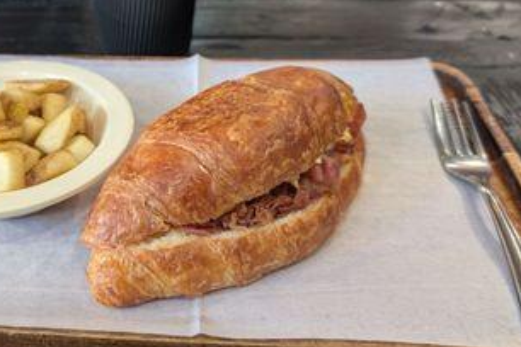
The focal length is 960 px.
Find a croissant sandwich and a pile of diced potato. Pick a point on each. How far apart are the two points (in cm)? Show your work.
Croissant sandwich: at (225, 189), depth ≈ 41.9 cm
Pile of diced potato: at (2, 138), depth ≈ 47.0 cm
Offset across the image ≈ 10.8 cm
Depth offset = 47.0 − 41.9 = 5.1 cm
Straight-line distance = √(offset across the image² + depth offset²) = √(10.8² + 5.1²) = 11.9 cm
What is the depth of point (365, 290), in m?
0.417
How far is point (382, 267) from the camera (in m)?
0.429
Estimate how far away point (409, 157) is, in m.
0.498
